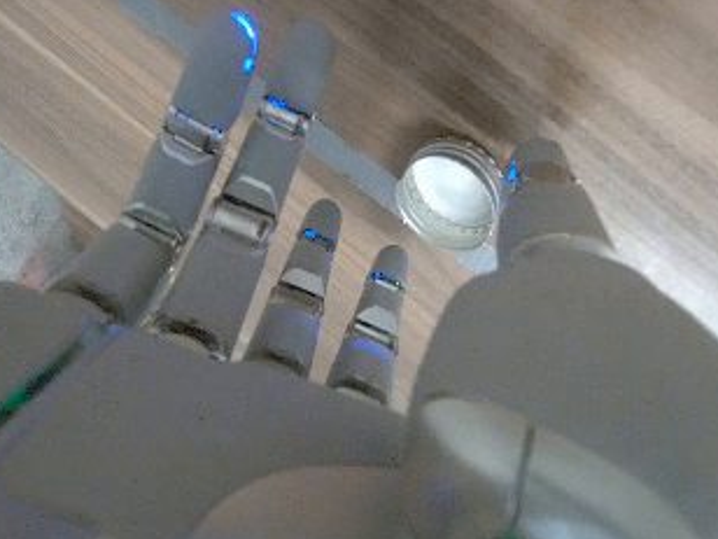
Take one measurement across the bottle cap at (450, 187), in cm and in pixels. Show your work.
Real span ≈ 3.9 cm
Opposite edges: (437, 244), (461, 140)
Span in pixels = √((461 − 437)² + (244 − 140)²) = 107 px
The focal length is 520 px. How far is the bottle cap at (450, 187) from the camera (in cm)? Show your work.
Depth = focal length × real span / span in pixels = 520 × 3.9 / 107 = 19.0 cm
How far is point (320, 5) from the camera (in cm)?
17.3
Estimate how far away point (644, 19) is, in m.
0.124
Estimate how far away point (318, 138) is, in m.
0.215
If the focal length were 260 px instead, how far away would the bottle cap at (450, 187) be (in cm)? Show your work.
Depth = focal length × real span / span in pixels = 260 × 3.9 / 107 = 9.5 cm
